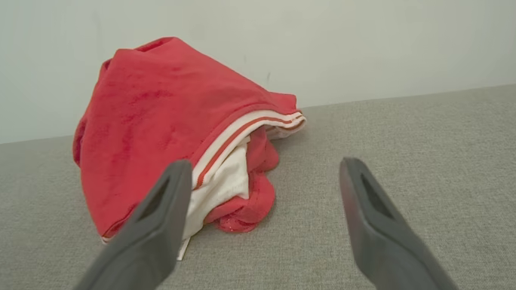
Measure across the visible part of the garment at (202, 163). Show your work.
Actual size ~ 14.6 cm
Edges: (84, 115), (273, 192)
Size in the image = sqrt((273 - 84)**2 + (192 - 115)**2) = 204 px
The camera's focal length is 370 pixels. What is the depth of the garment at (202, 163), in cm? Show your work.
Depth = focal length * actual size / size in the image = 370 * 14.6 / 204 = 26.5 cm
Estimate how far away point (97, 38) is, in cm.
62.7
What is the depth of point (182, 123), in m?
0.261
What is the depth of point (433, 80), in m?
0.593
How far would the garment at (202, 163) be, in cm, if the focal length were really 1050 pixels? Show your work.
Depth = focal length * actual size / size in the image = 1050 * 14.6 / 204 = 75.1 cm
